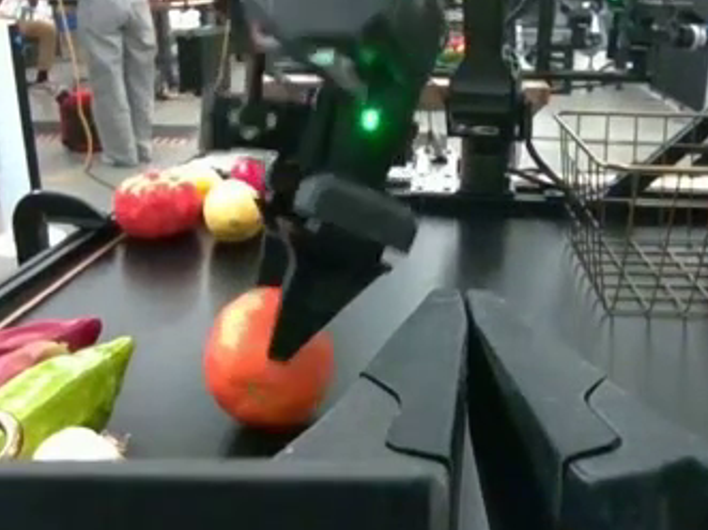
<question>tcp to the green pepper at (x=56, y=398) along the approach axis, how far
Report lengths in meters. Return JSON.</question>
<answer>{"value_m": 0.195}</answer>
<question>Where do I need to move, side to side and up and down, to be pointing at the green pepper at (x=56, y=398) in meters? Return JSON. Use signs: + is right and up.</question>
<answer>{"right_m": -0.187, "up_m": -0.154}</answer>
